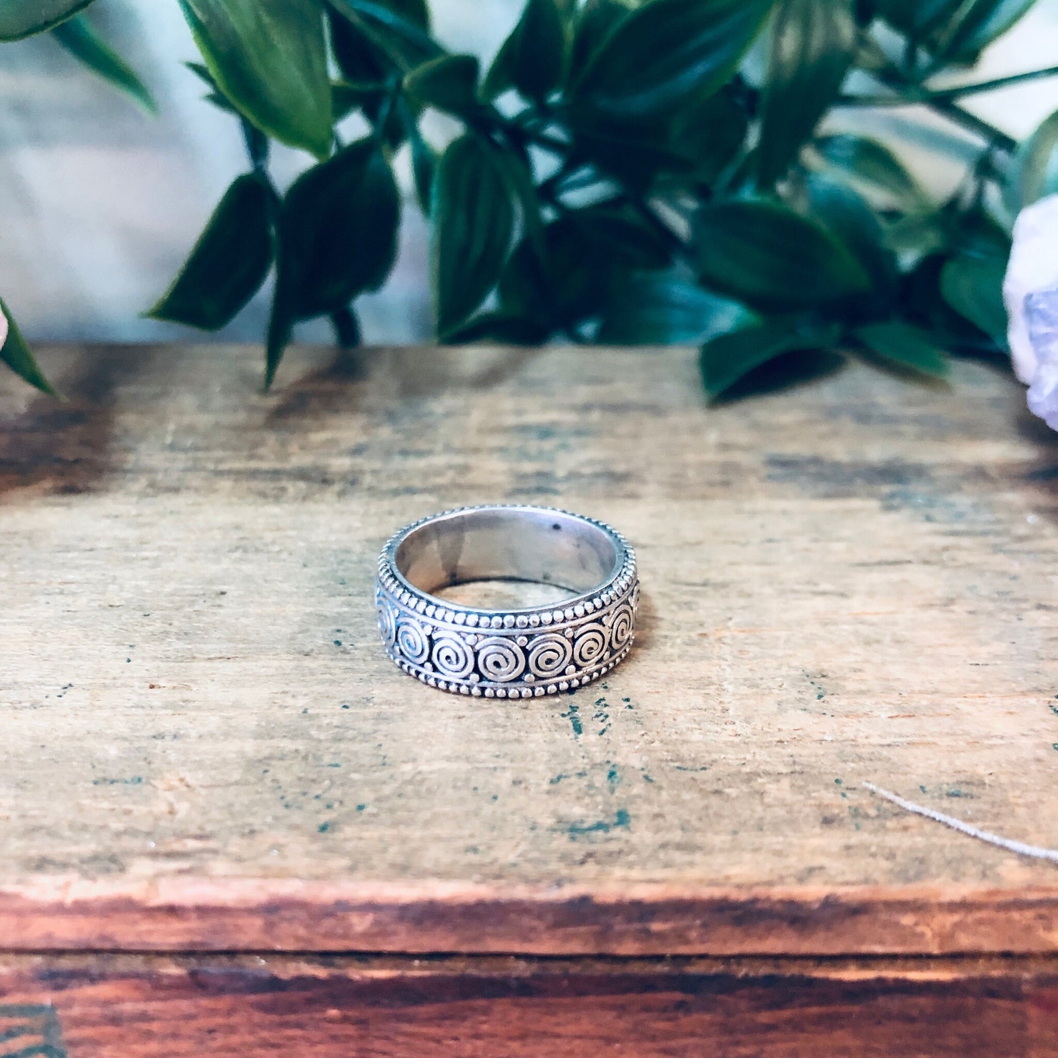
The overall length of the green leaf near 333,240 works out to 2.9 cm.
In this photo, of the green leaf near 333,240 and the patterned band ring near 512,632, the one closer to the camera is the patterned band ring.
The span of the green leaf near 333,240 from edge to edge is 1.3 cm.
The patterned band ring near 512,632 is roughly 2.2 cm across.
